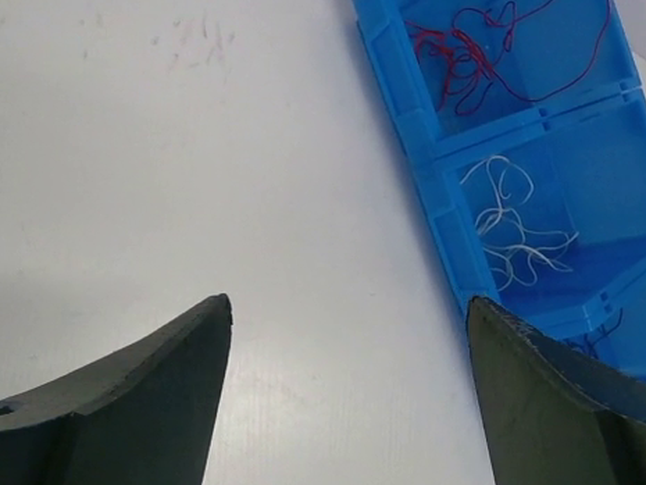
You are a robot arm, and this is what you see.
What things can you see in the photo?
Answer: Blue plastic bins holding red, white and dark strings or wires, a white tabletop, and two dark gripper fingers.
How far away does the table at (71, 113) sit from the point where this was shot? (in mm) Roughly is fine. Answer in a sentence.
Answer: The scene depth at the table at (71, 113) is 340 millimeters.
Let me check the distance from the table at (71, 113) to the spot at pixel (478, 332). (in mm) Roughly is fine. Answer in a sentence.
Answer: The estimated distance from the spot at pixel (478, 332) to the table at (71, 113) is 300 millimeters.
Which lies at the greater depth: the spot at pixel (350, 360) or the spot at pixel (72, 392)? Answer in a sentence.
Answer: Between the spot at pixel (350, 360) and the spot at pixel (72, 392), the greater distance from the camera belongs to the spot at pixel (350, 360).
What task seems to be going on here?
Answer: The gripper seems to be sorting strings or wires into bins by colour.
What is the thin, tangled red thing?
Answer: A piece of string or wire
